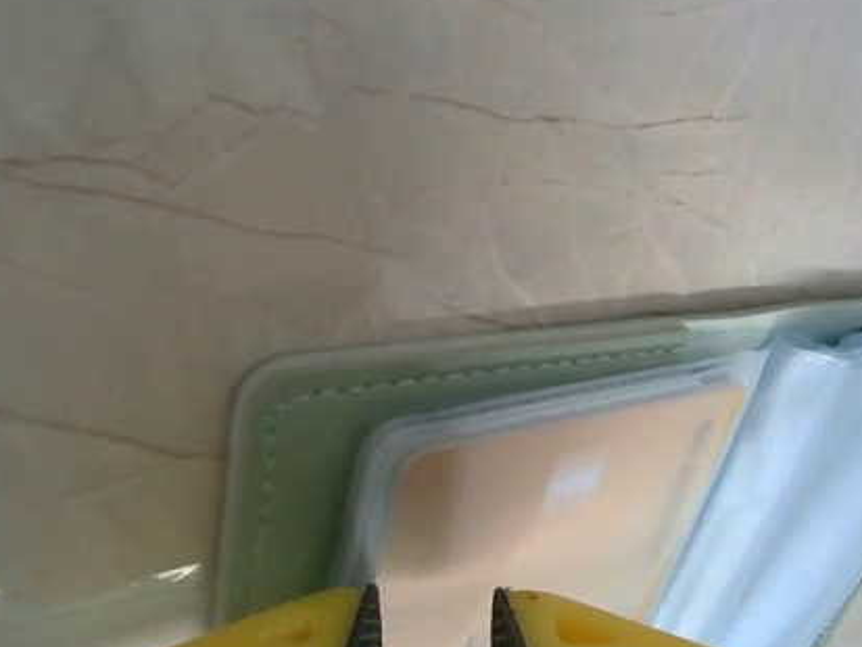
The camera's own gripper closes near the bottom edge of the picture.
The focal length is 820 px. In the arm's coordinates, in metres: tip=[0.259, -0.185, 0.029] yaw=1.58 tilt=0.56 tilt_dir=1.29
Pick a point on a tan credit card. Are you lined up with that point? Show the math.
Tan credit card: pixel (579, 483)
Where the gripper would land: (403, 583)
Error right in the picture ~ 0.026 m
Error up in the picture ~ 0.004 m
Picture right, in the arm's axes = (cos(yaw), sin(yaw)) = (cos(1.58), sin(1.58)) = (-0.009, 1.000)
Picture up, in the arm's axes = (-sin(yaw), cos(yaw)) = (-1.000, -0.009)
Move = error right * picture right + error up * picture up = 0.026 * (-0.009, 1.000) + 0.004 * (-1.000, -0.009) = (-0.004, 0.026) m
Goal = tip + move = (0.259, -0.185) + (-0.004, 0.026) = (0.255, -0.159) m
Length of the move = sqrt((-0.004)**2 + 0.026**2) = 0.026 m
Lined up (within 0.02 m)? 0.026 >= 0.02, so no
